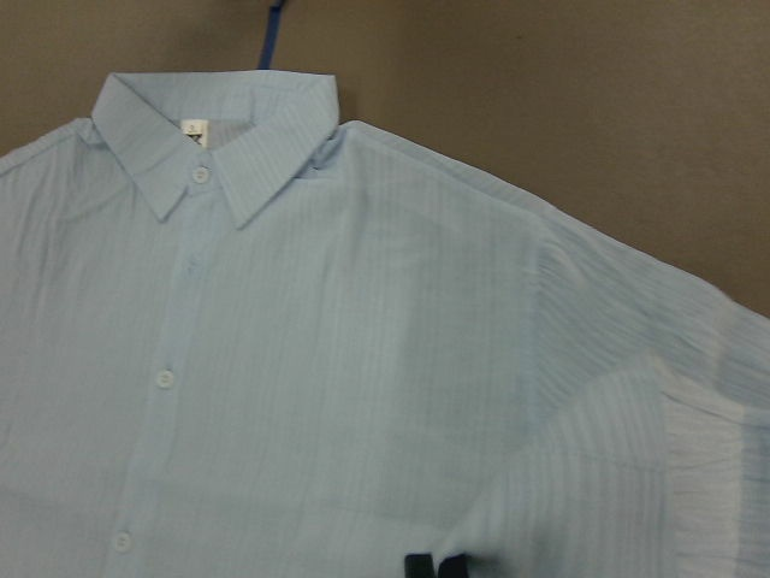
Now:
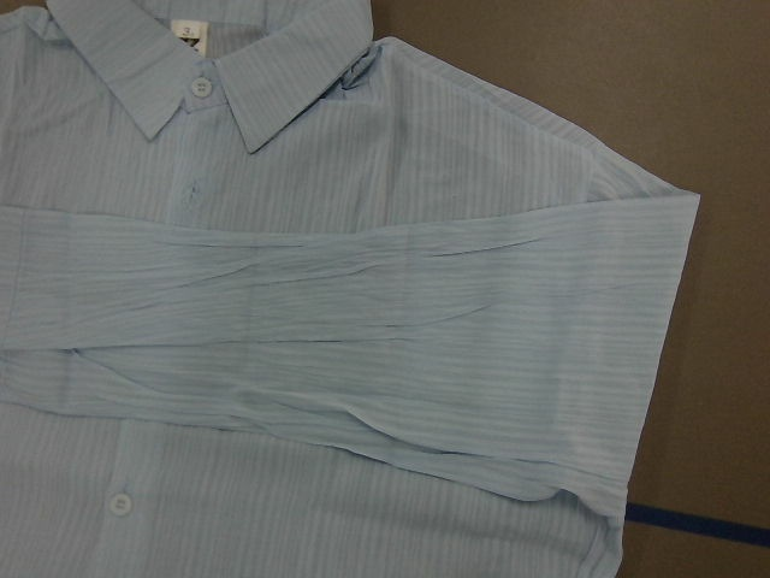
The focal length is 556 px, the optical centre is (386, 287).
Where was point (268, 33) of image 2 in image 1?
[255, 125]
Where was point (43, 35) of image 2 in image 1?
[88, 140]
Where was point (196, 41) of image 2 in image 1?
[199, 136]
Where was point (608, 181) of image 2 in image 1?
[560, 242]
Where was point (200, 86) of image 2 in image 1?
[199, 174]
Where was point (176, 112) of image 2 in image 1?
[181, 198]
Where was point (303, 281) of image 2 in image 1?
[277, 344]
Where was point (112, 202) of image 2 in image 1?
[131, 277]
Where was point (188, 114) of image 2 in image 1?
[190, 198]
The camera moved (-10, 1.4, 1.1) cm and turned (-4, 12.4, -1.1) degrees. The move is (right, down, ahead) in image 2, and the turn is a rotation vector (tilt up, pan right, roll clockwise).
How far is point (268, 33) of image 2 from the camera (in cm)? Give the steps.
In image 1: (255, 125)
Lens distortion: small
Without the rotation = (255, 125) rotated by (4, -12.4, 1.1) degrees = (118, 63)
Shift in x = 118 - 268 = -150 px
Pixels from centre = 118 - 386 = -268 px
Depth = (focal length × move right - pixels from centre × move ahead) / shift = (556 × (-10) - (-268) × 1.1) / (-150) = (-5560 - (-294.8)) / (-150) = -5265.2 / (-150) = 35.1 cm
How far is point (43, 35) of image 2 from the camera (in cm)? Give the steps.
In image 1: (88, 140)
Lens distortion: small
Without the rotation = (88, 140) rotated by (4, -12.4, 1.1) degrees = (-97, 62)
Shift in x = -97 - 43 = -140 px
Pixels from centre = -97 - 386 = -483 px
Depth = (focal length × move right - pixels from centre × move ahead) / shift = (556 × (-10) - (-483) × 1.1) / (-140) = (-5560 - (-531.3)) / (-140) = -5028.7 / (-140) = 35.9 cm
